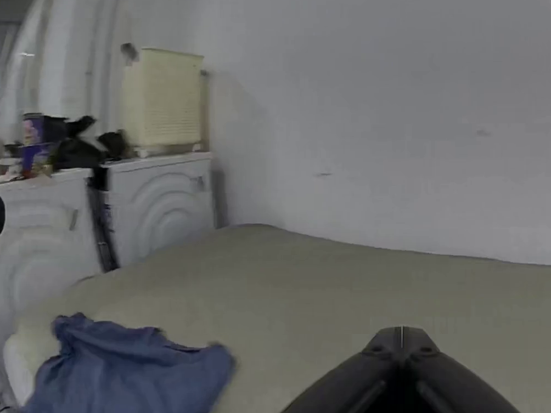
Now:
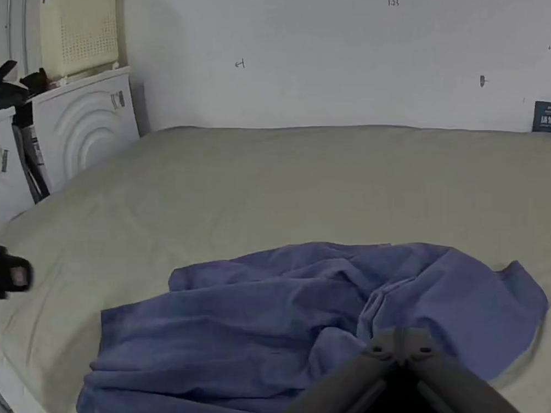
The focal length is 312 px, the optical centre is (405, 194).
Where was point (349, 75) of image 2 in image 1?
[437, 203]
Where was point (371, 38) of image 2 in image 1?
[462, 168]
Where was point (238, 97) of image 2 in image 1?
[322, 207]
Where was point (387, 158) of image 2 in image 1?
[481, 304]
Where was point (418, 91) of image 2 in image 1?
[504, 224]
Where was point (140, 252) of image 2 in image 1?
[237, 389]
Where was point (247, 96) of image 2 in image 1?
[331, 208]
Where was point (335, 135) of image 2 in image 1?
[422, 266]
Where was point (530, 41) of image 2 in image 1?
out of view
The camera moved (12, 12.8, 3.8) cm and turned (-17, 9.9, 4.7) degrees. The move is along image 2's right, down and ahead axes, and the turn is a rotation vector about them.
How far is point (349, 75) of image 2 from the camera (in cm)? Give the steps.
In image 1: (437, 203)
Lens distortion: too large to triangulate
Estimated depth ≈ 110.6 cm
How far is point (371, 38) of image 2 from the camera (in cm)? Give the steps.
In image 1: (462, 168)
Lens distortion: too large to triangulate
Estimated depth ≈ 104.3 cm
